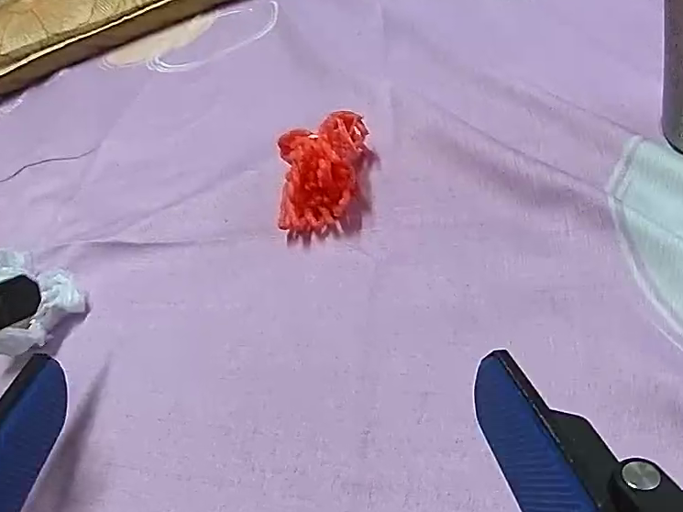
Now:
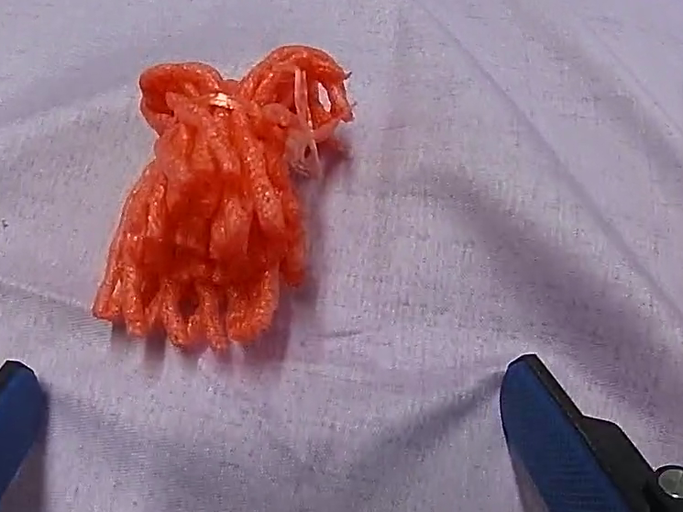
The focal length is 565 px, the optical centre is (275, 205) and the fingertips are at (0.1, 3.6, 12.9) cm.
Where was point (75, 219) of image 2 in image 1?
[262, 208]
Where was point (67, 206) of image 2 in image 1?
[257, 204]
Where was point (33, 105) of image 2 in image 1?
[227, 175]
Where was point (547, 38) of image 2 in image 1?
[476, 79]
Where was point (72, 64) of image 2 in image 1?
[241, 155]
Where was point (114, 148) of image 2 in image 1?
[273, 180]
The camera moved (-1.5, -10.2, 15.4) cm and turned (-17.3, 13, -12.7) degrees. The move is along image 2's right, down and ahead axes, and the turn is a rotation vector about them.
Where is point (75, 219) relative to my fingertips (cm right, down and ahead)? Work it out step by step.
Same point in image 1: (262, 208)
Lens distortion: small
With the camera's turn undone = (262, 208) rotated by (17.3, -13, 12.7) degrees = (147, 12)
Parallax in y = 12 - 219 = -207 px
Pixels from centre = 12 - 205 = -193 px
Depth = (focal length * move down - pixels from centre * move ahead) / parallax = (565 * (-10.2) - (-193) * 15.4) / (-207) = (-5763 - (-2972.2)) / (-207) = -2790.8 / (-207) = 13.5 cm
Right of the camera ≈ -5.0 cm
Down from the camera ≈ 0.4 cm
From the fingertips = (right, down, depth) - fingertips = (-5.0, 0.4, 13.5) - (0.1, 3.6, 12.9) = (-5.1, -3.2, 0.6) cm
Would the fingertips close on that exact spot? no
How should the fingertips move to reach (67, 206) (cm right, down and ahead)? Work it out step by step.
Same point in image 1: (257, 204)
Lens distortion: small
With the camera's turn undone = (257, 204) rotated by (17.3, -13, 12.7) degrees = (142, 6)
Parallax in y = 6 - 206 = -200 px
Pixels from centre = 6 - 205 = -199 px
Depth = (focal length * move down - pixels from centre * move ahead) / parallax = (565 * (-10.2) - (-199) * 15.4) / (-200) = (-5763 - (-3064.6)) / (-200) = -2698.4 / (-200) = 13.5 cm
Right of the camera ≈ -5.2 cm
Down from the camera ≈ 0.0 cm
From the fingertips = (right, down, depth) - fingertips = (-5.2, 0.0, 13.5) - (0.1, 3.6, 12.9) = (-5.3, -3.6, 0.6) cm
Would the fingertips close on that exact spot? no
